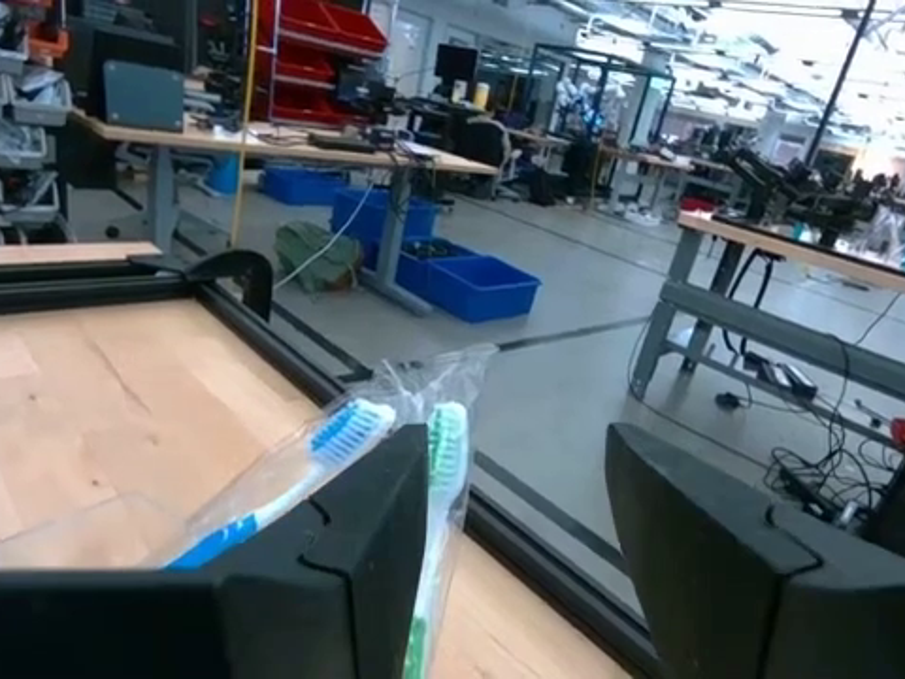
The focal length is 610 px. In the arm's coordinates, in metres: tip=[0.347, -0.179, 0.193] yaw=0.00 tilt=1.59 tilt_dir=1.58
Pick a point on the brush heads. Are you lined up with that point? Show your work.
Brush heads: at (345, 438)
Spot straight below the gripper: below the image
Offset right in the image ≈ -0.040 m
Offset up in the image ≈ 0.086 m
Image right, in the arm's axes = (cos(yaw), sin(yaw)) = (cos(0.00), sin(0.00)) = (1.000, 0.000)
Image up, in the arm's axes = (-sin(yaw), cos(yaw)) = (0.000, 1.000)
Move = offset right × image right + offset up × image up = -0.040 × (1.000, 0.000) + 0.086 × (0.000, 1.000) = (-0.040, 0.086) m
Goal = tip + move = (0.347, -0.179) + (-0.040, 0.086) = (0.307, -0.093) m
Distance to move = √((-0.040)² + 0.086²) = 0.095 m
Lined up (within 0.02 m)? 0.095 ≥ 0.02, so no
